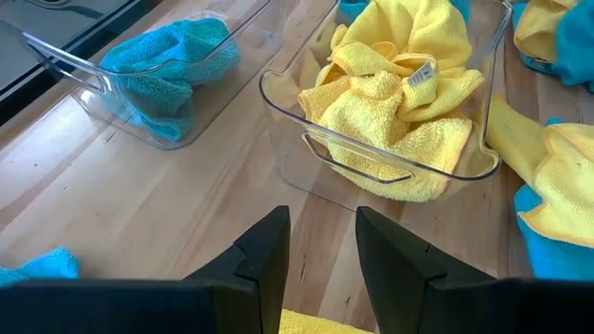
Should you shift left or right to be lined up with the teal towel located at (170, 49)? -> My answer: left.
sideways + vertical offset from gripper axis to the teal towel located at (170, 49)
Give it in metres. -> The alignment correction needed for the teal towel located at (170, 49) in the end effector's frame is 0.131 m left and 0.066 m up.
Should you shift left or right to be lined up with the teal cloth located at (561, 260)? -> My answer: right.
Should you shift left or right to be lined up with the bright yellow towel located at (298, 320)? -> My answer: left.
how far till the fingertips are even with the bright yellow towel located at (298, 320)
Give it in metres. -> Approximately 0.047 m.
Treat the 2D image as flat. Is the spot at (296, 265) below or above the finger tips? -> The spot at (296, 265) appears below the finger tips in the 2D image.
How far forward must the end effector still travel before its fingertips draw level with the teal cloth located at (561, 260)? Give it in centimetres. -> The teal cloth located at (561, 260): 8.7 cm.
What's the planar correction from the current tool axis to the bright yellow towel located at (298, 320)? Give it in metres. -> It's 0.011 m left and 0.096 m down in the gripper's frame.
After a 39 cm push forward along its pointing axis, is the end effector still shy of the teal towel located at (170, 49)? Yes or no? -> No.
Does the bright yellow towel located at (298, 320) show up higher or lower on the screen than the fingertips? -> In the photo, the bright yellow towel located at (298, 320) appears lower than the fingertips.
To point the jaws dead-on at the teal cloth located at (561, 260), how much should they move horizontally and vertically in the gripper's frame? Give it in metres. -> In the gripper's own frame, pointing the fingers straight at the teal cloth located at (561, 260) calls for a shift of 0.183 m right and 0.081 m down.
